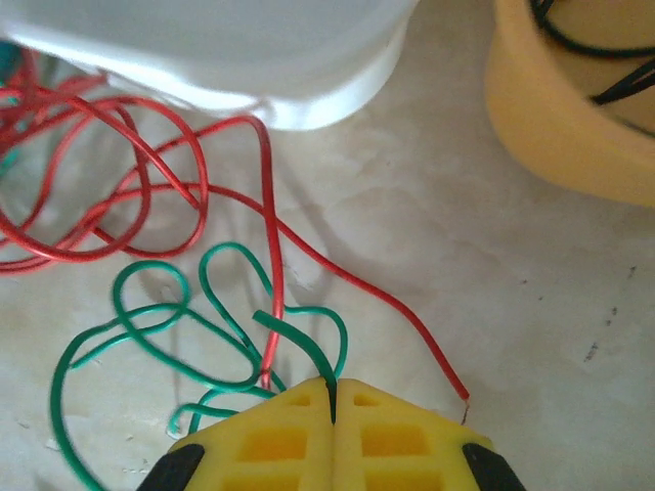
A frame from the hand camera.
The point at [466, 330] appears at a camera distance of 15cm.
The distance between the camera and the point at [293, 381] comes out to 16cm.
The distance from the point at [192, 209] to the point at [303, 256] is 5cm.
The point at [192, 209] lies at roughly 17cm from the camera.
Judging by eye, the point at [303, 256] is 16cm from the camera.
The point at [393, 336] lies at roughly 15cm from the camera.
